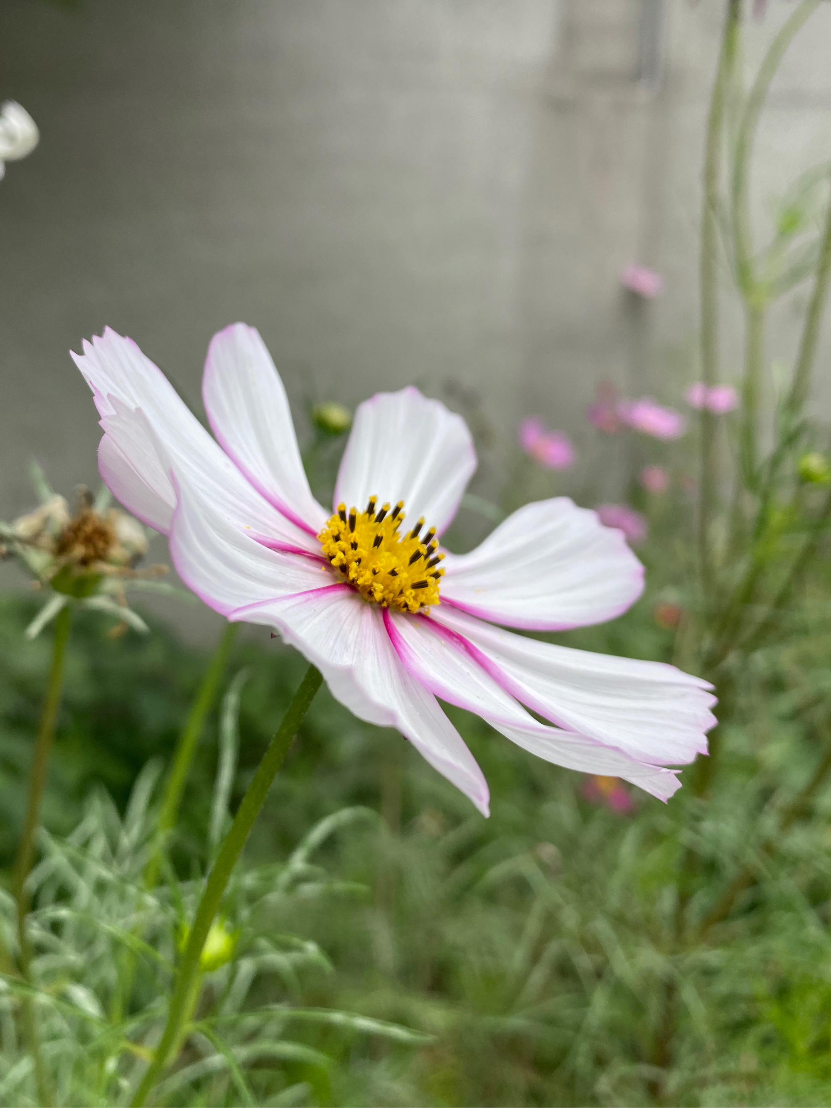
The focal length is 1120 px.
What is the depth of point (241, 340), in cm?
12.5
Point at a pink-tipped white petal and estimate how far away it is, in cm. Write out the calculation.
Position in the image: (504, 711)
Edge pixels: (384, 618), (666, 798)
Apparent size = sqrt((666 - 384)^2 + (798 - 618)^2) = 335 px
Physical size: about 3.2 cm
Distance from the camera = focal length * physical size / apparent size = 1120 * 3.2 / 335 = 10.7 cm
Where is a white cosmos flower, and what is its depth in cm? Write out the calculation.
Position in the image: (392, 567)
Edge pixels: (73, 355), (694, 753)
Apparent size = sqrt((694 - 73)^2 + (753 - 355)^2) = 738 px
Physical size: about 7.8 cm
Distance from the camera = focal length * physical size / apparent size = 1120 * 7.8 / 738 = 11.8 cm
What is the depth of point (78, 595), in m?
0.14
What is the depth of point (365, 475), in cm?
14.4
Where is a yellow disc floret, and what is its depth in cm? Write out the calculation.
Position in the image: (384, 556)
Edge pixels: (330, 519), (438, 594)
Apparent size = sqrt((438 - 330)^2 + (594 - 519)^2) = 131 px
Physical size: about 1.4 cm
Distance from the camera = focal length * physical size / apparent size = 1120 * 1.4 / 131 = 12.0 cm
